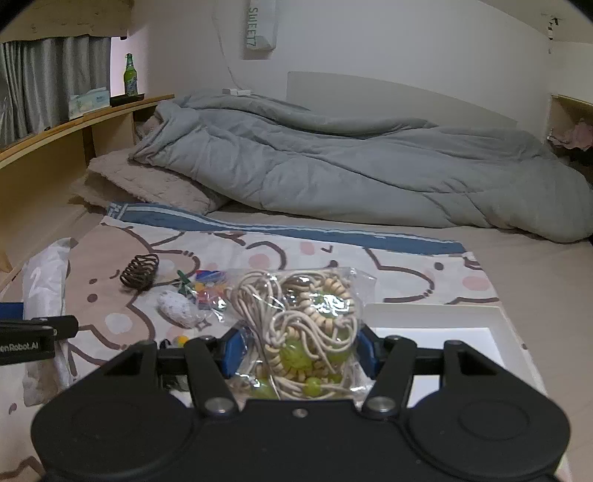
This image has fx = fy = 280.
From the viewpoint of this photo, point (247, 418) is 52 millimeters away.
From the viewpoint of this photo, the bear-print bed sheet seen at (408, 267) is 560 millimeters away.
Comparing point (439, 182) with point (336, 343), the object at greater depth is point (439, 182).
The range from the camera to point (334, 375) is 118 millimeters.
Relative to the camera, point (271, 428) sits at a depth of 49 millimeters.
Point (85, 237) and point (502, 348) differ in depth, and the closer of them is point (502, 348).
